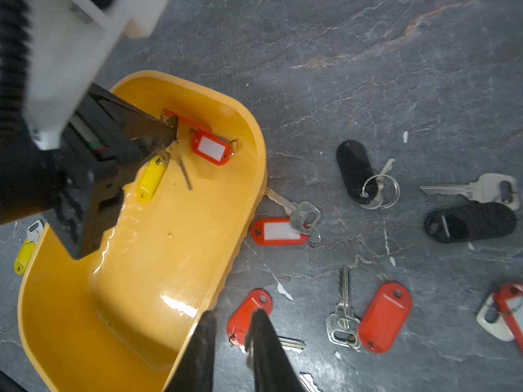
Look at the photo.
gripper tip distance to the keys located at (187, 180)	16 centimetres
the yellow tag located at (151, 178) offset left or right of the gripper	left 9 centimetres
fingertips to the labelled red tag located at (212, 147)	left 2 centimetres, up 1 centimetre, forward 16 centimetres
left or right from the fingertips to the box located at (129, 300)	left
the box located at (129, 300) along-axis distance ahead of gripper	10 centimetres
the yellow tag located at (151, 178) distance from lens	25 centimetres
